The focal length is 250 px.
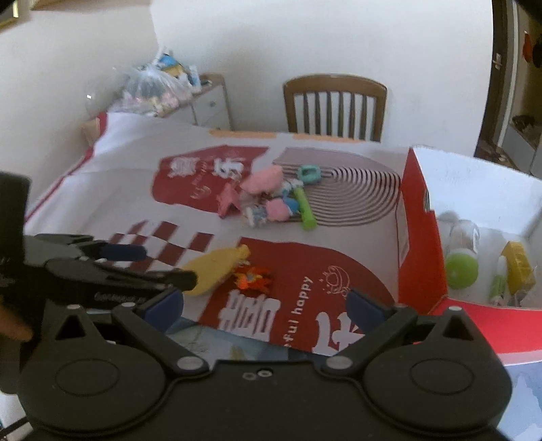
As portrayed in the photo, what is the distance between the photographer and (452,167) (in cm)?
25.1

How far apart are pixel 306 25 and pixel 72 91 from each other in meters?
0.971

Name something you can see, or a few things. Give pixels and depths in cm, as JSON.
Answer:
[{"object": "red box", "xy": [420, 244], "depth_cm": 19.9}, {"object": "green ball", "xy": [461, 268], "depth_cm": 21.3}]

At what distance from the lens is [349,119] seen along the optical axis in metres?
1.034

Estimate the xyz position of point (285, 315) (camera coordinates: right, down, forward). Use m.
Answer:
(0.019, 0.085, 0.244)

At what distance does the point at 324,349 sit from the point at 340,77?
104.9 cm

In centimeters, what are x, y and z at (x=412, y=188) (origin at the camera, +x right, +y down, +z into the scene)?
(16.4, -4.9, 24.7)

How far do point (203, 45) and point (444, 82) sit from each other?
1.131 m

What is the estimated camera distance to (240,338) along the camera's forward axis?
23.7cm

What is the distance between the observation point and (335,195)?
1.203 ft

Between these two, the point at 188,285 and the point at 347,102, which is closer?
the point at 188,285

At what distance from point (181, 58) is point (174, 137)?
2.563 ft

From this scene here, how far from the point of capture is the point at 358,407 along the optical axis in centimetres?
4.1

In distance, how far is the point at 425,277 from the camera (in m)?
0.171

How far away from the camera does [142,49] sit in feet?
2.912

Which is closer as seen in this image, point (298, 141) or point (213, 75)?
point (298, 141)

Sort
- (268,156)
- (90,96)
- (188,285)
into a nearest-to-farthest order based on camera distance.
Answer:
(188,285)
(268,156)
(90,96)

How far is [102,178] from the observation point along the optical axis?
1.743 feet
